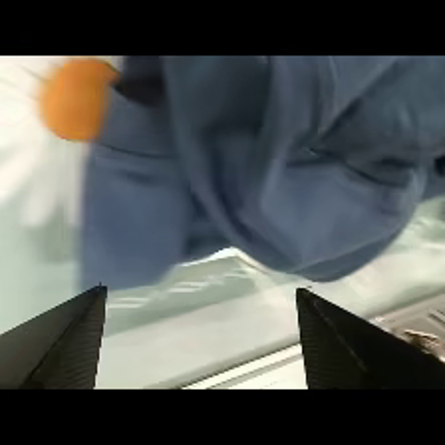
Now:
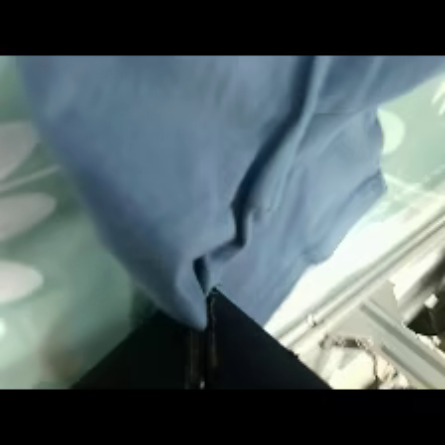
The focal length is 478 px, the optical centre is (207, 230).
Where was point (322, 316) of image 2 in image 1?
[389, 318]
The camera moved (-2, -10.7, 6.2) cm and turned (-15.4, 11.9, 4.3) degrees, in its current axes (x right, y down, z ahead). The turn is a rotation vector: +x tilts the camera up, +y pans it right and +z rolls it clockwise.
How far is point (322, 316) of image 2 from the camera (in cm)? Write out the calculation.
In image 1: (389, 318)
Lens distortion: small
Corrected for the turn = (389, 318) rotated by (15.4, -11.9, -4.3) degrees = (282, 177)
Shift in y = 177 - 316 = -139 px
Pixels from centre = 177 - 230 = -53 px
Depth = (focal length * move down - pixels from centre * move ahead) / shift = (478 * (-10.7) - (-53) * 6.2) / (-139) = (-5114.6 - (-328.6)) / (-139) = -4786 / (-139) = 34.4 cm
